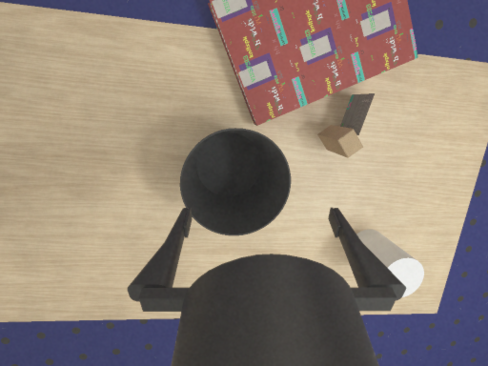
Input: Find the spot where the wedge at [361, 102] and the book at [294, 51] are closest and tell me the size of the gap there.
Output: 1.3 cm.
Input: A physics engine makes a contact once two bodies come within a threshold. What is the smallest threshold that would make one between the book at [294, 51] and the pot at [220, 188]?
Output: 1.3 cm.
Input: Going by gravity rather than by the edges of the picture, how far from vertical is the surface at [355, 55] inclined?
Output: 90 degrees.
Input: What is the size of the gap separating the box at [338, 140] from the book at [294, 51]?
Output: 3.7 cm.
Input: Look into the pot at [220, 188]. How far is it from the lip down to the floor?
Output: 8.8 cm.
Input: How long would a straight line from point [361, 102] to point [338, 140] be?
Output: 6.0 cm.
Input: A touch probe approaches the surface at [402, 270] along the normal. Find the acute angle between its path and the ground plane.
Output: 90 degrees.
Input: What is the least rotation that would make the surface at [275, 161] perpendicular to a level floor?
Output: 7 degrees.
